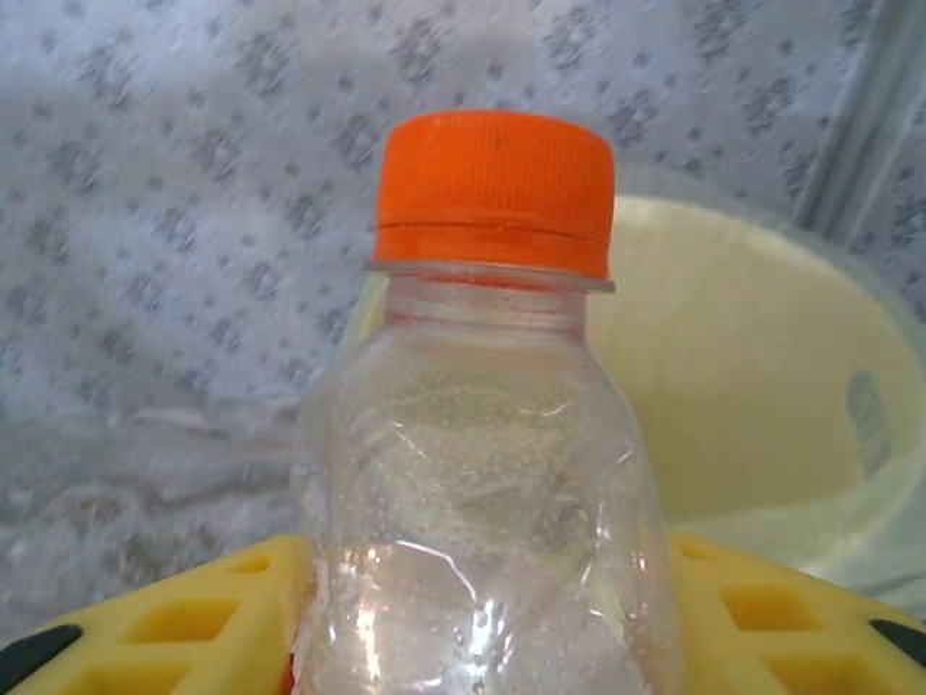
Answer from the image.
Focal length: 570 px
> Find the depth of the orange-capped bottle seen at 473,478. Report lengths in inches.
about 2.8in
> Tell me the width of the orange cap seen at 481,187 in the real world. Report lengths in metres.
about 0.021m
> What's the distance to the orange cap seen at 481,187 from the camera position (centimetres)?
about 7.7cm
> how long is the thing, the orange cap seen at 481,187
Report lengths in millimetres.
about 36mm
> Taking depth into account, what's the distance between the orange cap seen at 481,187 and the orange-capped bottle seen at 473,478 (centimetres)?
about 3.9cm
